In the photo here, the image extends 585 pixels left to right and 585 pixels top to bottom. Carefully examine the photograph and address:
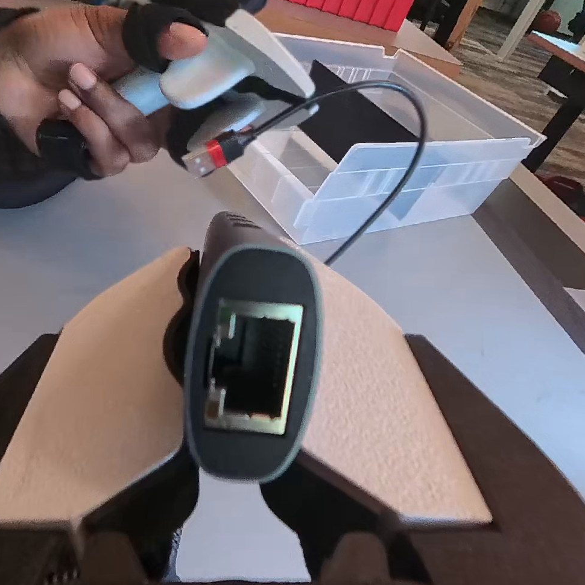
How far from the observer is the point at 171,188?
1.334ft

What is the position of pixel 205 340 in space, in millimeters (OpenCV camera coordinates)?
(-11, 6, 59)

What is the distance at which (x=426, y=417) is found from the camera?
3.18 inches

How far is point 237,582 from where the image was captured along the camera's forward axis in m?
0.054

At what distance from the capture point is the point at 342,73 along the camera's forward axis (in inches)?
22.41

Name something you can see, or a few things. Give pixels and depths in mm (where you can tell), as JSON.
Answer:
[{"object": "plug", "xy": [210, 156], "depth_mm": 233}, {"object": "clear plastic organiser box", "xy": [407, 167]}, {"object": "dark grey hub", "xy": [251, 362], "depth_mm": 59}]

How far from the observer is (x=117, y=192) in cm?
37.6

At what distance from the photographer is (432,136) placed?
23.43 inches

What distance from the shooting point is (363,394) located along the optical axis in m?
0.084

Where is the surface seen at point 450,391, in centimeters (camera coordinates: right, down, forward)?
(2.6, 1.6, 8.6)

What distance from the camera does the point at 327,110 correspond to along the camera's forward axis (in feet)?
1.726
